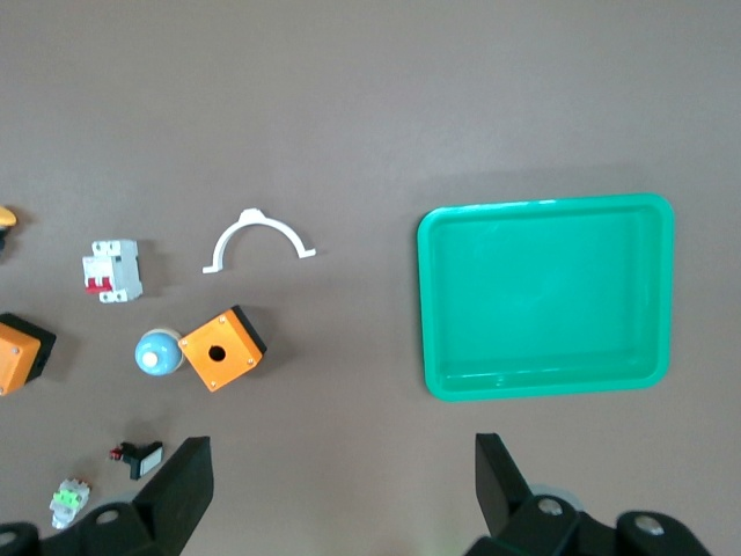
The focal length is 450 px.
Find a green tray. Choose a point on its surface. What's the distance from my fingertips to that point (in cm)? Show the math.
Where the fingertips would meet: at (343, 443), depth ~ 16.4 cm
Green tray: at (547, 294), depth ~ 61.6 cm
Forward = object depth - fingertip depth = 61.6 - 16.4 = 45.2 cm
Right of the fingertips ~ 25.0 cm
Down from the fingertips ~ -3.9 cm
Distance = sqrt(forward**2 + right**2 + down**2) = sqrt(45.2**2 + 25.0**2 + (-3.9)**2) = 51.8 cm
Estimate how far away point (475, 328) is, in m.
0.624
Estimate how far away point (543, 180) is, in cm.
59.2
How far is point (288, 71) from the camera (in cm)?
57.0
